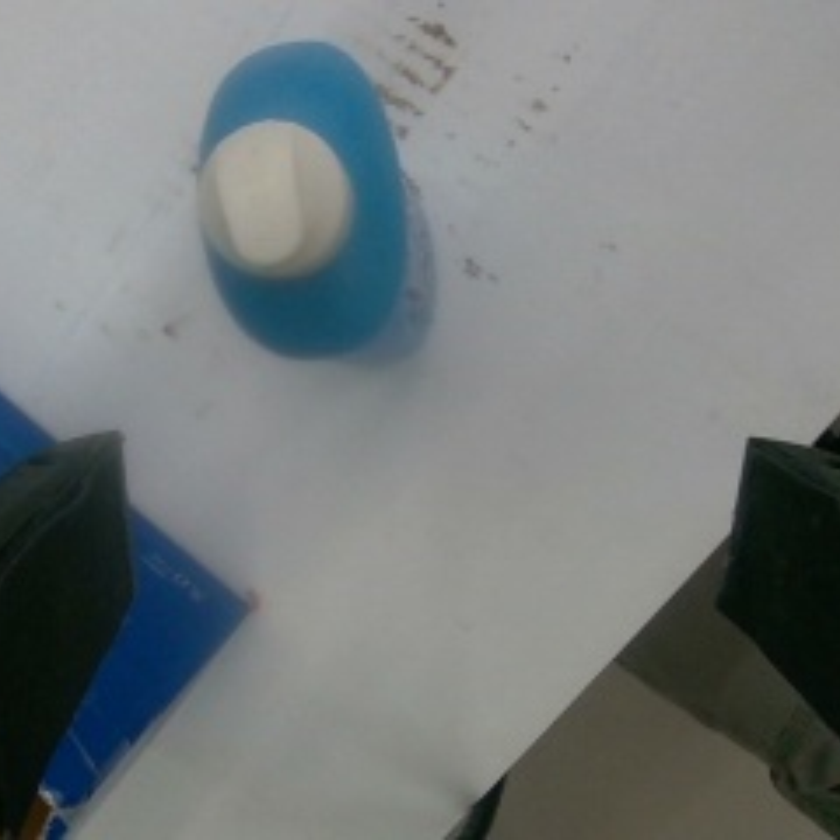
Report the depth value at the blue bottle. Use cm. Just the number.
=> 15.5
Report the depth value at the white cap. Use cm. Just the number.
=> 15.3
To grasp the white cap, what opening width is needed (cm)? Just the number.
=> 3.2
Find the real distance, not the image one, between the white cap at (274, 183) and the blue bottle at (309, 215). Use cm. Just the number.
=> 0.9
